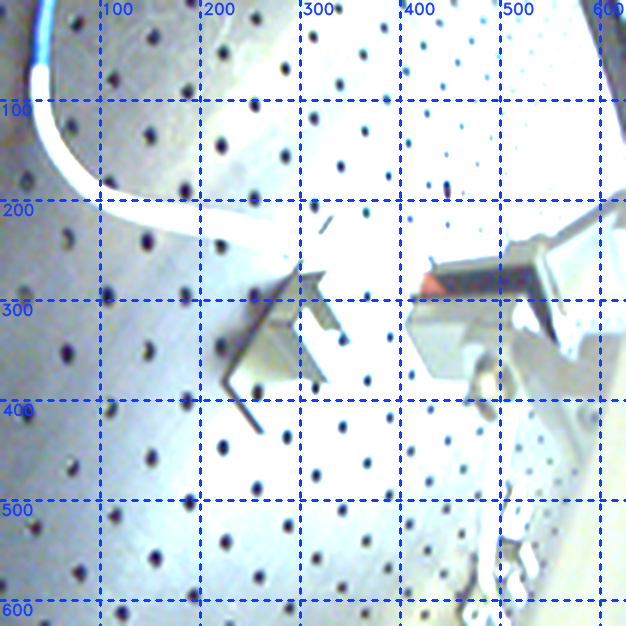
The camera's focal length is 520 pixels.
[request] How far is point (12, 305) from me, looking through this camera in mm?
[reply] Estimated at 174 mm.
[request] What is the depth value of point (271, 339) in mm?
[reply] Depth: 237 mm.
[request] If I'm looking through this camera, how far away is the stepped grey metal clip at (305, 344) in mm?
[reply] It's 220 mm away.
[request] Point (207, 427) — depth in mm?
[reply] Its depth is about 223 mm.
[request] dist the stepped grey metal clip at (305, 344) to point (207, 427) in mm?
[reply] Roughly 52 mm.
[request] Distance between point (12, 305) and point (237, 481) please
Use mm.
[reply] Best guess: 116 mm.
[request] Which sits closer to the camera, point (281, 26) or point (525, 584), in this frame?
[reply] Point (281, 26) is closest.
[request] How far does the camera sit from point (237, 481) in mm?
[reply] I'd estimate 232 mm.
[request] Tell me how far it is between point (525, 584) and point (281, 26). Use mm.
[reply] I get 366 mm.
